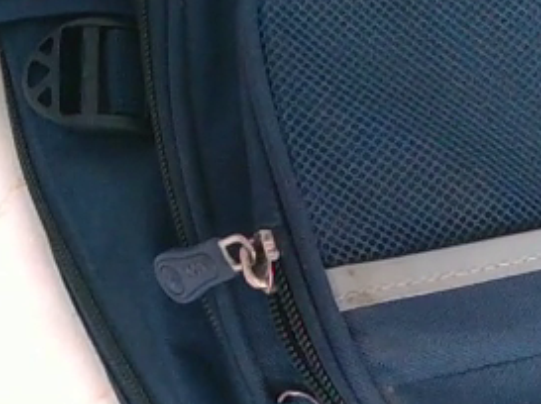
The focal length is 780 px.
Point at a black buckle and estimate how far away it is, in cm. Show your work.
Pixel: (80, 78)
Edges: (85, 18), (85, 129)
Apparent span = 129 − 18 = 111 px
Actual span ≈ 3.1 cm
Depth = focal length × actual span / apparent span = 780 × 3.1 / 111 = 21.8 cm
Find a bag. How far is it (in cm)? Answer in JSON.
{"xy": [502, 157], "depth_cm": 18.6}
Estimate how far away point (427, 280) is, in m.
0.174
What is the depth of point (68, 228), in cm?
22.4
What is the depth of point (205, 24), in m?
0.199
